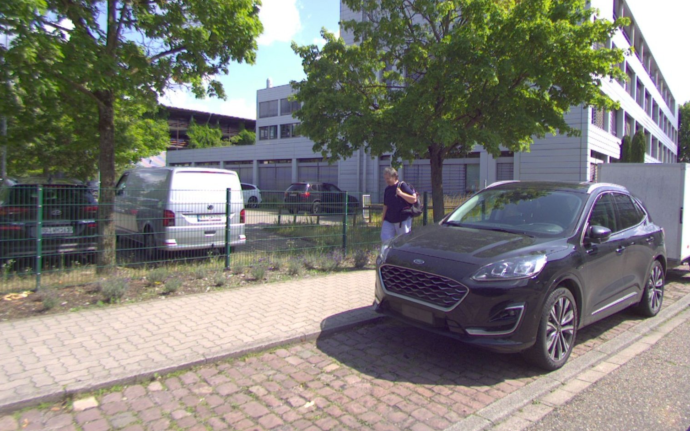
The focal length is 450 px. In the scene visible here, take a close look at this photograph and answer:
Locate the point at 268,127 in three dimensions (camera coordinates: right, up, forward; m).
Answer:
(-11.23, 12.47, 66.53)

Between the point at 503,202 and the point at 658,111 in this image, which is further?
the point at 658,111

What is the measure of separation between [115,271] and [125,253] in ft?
10.1

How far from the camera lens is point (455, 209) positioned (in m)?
5.67

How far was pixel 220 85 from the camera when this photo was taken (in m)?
9.54

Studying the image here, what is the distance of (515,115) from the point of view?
11.0 meters

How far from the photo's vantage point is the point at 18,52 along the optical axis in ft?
20.9

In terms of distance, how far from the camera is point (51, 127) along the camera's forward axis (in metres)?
8.89

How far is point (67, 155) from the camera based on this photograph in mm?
22956

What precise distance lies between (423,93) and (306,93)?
172 inches

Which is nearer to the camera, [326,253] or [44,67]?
[44,67]

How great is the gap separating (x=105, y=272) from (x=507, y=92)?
371 inches

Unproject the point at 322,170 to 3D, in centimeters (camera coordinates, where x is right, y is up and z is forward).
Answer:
(-166, 320, 3342)

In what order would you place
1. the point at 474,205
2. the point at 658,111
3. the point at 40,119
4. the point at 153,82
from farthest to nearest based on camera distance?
the point at 658,111 > the point at 153,82 > the point at 40,119 > the point at 474,205

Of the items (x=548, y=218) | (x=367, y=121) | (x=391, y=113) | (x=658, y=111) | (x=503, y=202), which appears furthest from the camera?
(x=658, y=111)

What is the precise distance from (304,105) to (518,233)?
33.4 feet

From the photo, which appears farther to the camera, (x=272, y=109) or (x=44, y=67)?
(x=272, y=109)

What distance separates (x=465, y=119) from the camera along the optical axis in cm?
1336

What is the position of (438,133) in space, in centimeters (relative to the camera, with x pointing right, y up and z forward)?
(214, 180, 1024)

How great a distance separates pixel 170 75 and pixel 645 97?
40.2 meters

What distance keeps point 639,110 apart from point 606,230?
115 feet

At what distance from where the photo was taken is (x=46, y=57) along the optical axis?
5690 millimetres

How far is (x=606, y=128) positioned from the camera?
79.3ft
